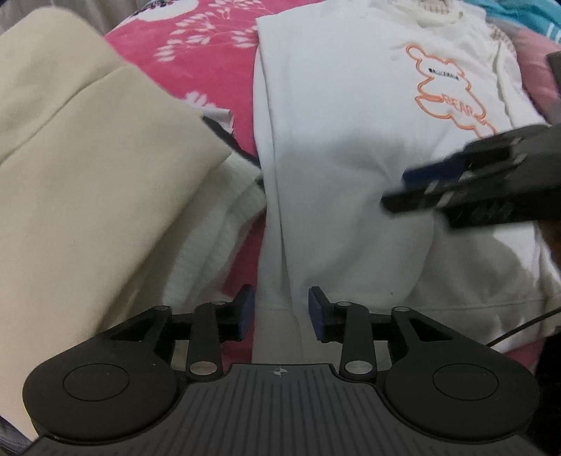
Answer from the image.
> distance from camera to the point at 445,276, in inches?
7.6 in
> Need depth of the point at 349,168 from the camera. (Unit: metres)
0.205 m
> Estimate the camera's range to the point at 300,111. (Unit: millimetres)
216 mm
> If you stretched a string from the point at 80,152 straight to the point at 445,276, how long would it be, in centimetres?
25.8 cm
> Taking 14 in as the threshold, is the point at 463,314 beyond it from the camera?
no
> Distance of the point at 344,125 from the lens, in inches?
8.6 in
